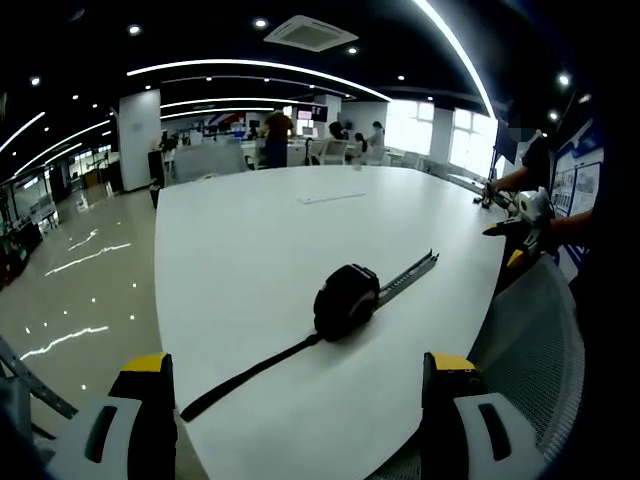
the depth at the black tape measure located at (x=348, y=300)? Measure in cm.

21.8

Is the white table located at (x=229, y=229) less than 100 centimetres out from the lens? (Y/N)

Y

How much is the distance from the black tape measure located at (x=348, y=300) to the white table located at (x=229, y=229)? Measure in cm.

37.6

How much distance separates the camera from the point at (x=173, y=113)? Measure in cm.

445.7

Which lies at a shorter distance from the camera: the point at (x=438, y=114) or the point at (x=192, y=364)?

point at (x=192, y=364)

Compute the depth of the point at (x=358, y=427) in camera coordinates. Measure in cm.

15.5

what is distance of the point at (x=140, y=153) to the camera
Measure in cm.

358.2

